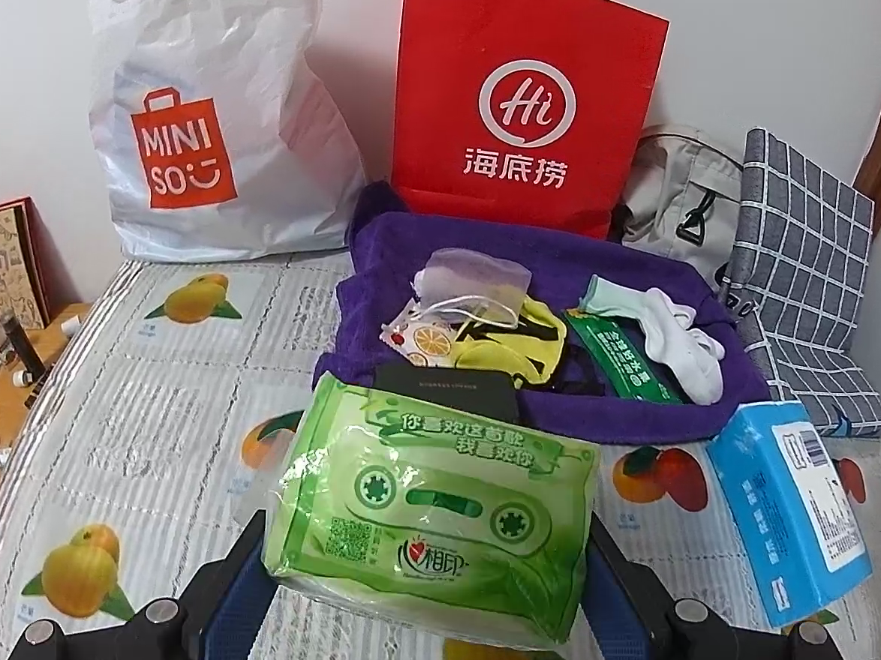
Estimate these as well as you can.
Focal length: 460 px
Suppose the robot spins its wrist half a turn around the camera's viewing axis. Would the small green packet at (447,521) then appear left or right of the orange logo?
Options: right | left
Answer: left
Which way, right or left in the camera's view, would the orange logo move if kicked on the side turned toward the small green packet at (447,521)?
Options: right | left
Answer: left
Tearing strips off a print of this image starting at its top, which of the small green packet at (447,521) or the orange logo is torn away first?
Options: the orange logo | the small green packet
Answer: the orange logo
